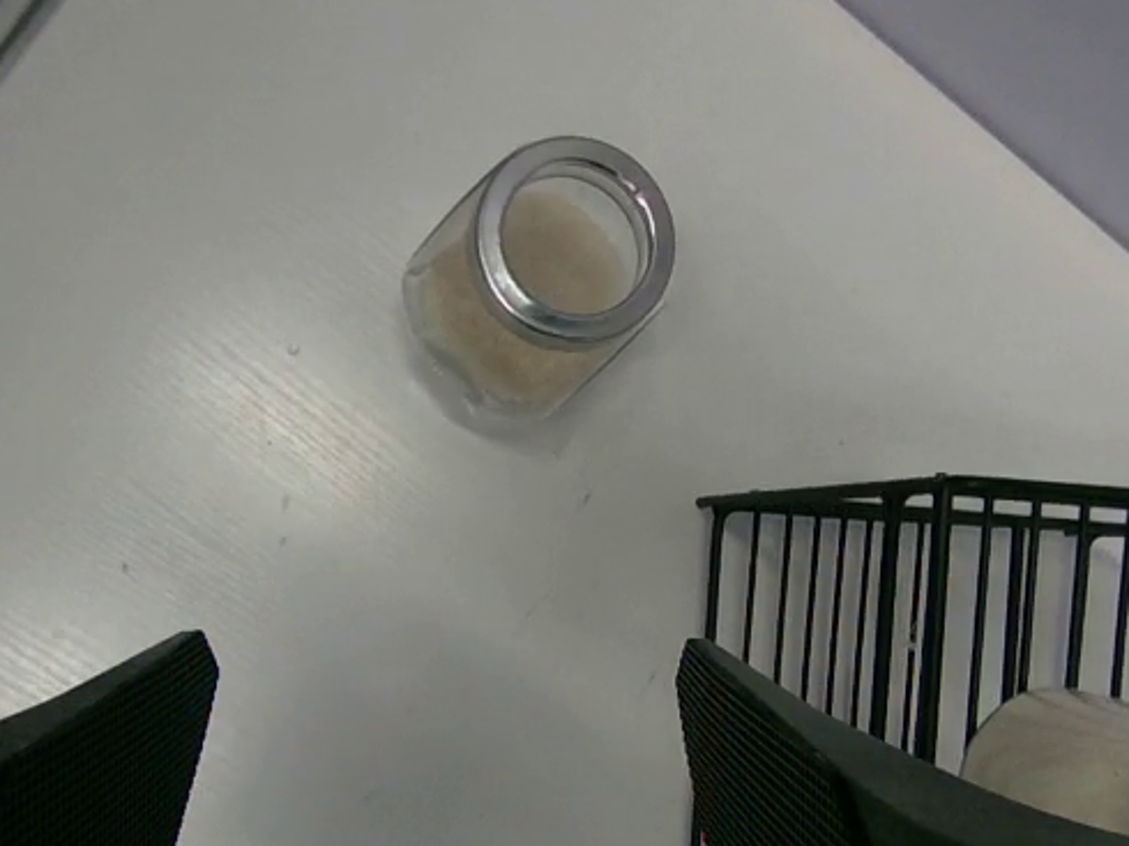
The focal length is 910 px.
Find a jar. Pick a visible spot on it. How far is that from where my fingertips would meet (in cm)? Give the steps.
Where the fingertips would meet: pixel (439, 650), depth ≈ 14.9 cm
Jar: pixel (542, 273), depth ≈ 29.5 cm
Ahead = object depth - fingertip depth = 29.5 - 14.9 = 14.6 cm
Right of the fingertips ≈ 2.8 cm
Down from the fingertips ≈ -10.6 cm
Straight-line distance = √(ahead² + right² + down²) = √(14.6² + 2.8² + (-10.6)²) = 18.3 cm
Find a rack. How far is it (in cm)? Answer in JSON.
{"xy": [906, 605], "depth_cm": 42.1}
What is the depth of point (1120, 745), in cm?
23.5
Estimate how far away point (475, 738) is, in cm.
39.4
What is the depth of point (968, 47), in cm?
40.4
